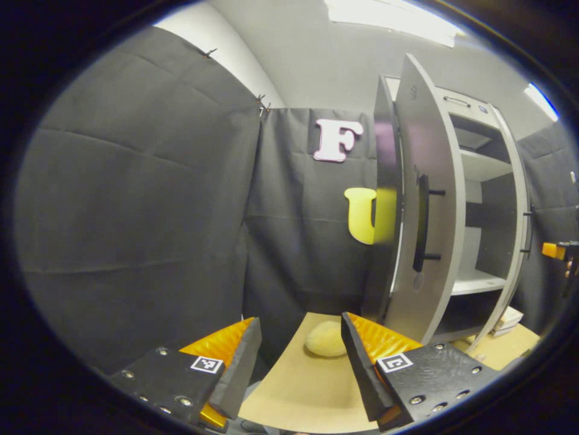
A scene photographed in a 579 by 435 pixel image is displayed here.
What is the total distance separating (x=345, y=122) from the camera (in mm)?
1074

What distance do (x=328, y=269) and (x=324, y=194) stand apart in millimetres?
435

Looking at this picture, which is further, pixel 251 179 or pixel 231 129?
pixel 251 179

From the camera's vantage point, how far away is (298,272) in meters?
0.947

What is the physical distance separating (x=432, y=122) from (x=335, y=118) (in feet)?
3.501

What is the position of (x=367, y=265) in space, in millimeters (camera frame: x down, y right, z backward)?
(271, 384, -876)

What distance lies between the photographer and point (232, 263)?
0.886 meters

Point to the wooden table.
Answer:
(299, 393)

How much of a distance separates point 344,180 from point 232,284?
2.753 ft

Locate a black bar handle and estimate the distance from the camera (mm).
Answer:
[421, 224], 215 mm

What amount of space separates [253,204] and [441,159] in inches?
35.58

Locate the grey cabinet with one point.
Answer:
(477, 174)

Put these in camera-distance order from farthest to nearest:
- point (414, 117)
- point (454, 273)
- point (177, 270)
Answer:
1. point (177, 270)
2. point (414, 117)
3. point (454, 273)

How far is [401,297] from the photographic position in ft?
1.092

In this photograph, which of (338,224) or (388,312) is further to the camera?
(338,224)

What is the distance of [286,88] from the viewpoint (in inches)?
94.79

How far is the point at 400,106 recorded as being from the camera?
37.3 centimetres

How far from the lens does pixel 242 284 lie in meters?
0.938

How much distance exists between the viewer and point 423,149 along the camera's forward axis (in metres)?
0.276

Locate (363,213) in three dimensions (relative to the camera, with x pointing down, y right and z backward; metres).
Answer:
(-0.023, 0.364, -0.901)
